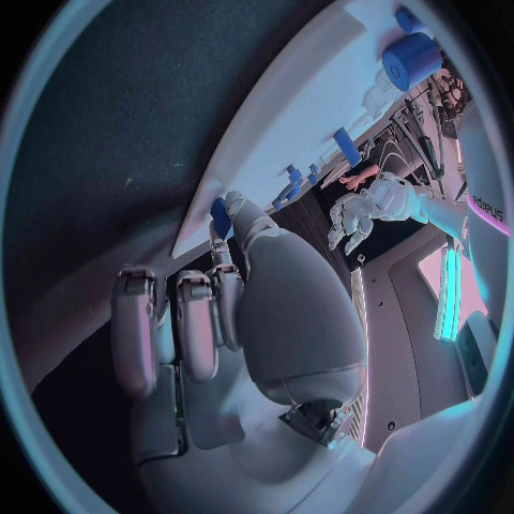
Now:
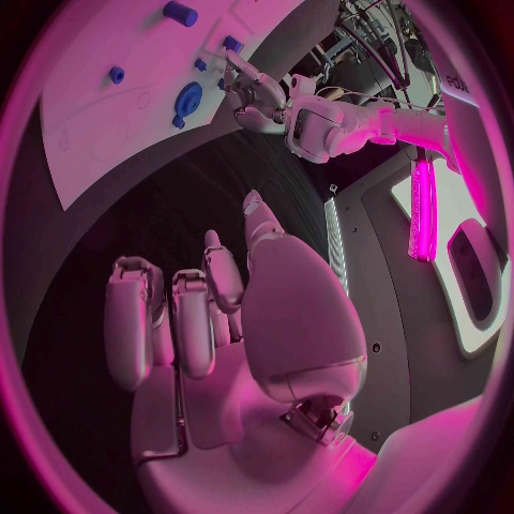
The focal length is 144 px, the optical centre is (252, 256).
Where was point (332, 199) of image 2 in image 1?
[359, 269]
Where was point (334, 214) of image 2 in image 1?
[361, 286]
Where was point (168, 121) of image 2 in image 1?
[270, 201]
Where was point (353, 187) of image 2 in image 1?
[381, 260]
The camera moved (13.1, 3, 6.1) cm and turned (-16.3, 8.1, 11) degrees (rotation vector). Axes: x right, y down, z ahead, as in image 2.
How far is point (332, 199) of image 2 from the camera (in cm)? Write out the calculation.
Same point in image 1: (359, 269)
Lens distortion: too large to triangulate
Estimated depth ≈ 255.6 cm
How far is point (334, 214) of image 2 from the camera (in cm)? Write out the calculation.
Same point in image 1: (361, 286)
Lens distortion: too large to triangulate
Estimated depth ≈ 229.2 cm
